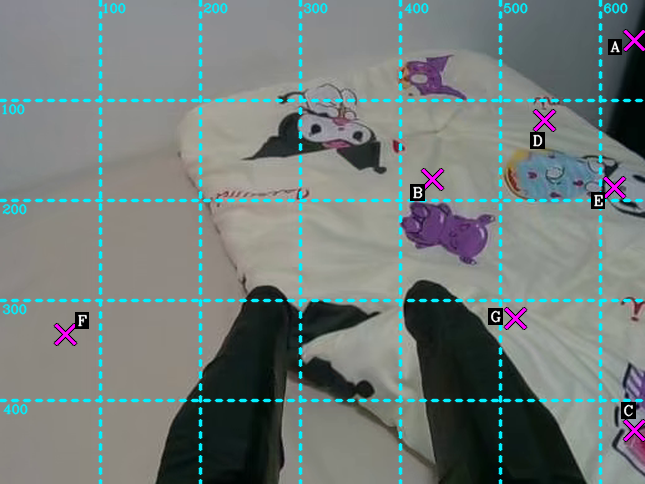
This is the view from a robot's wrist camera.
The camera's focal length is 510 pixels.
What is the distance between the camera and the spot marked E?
0.659 meters.
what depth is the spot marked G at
0.435 meters.
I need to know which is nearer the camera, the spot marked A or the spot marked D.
The spot marked D.
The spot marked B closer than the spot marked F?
No.
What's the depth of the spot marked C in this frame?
0.378 meters.
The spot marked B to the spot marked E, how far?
0.230 meters.
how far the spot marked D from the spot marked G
0.488 meters.
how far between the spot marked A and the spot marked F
1.277 meters.
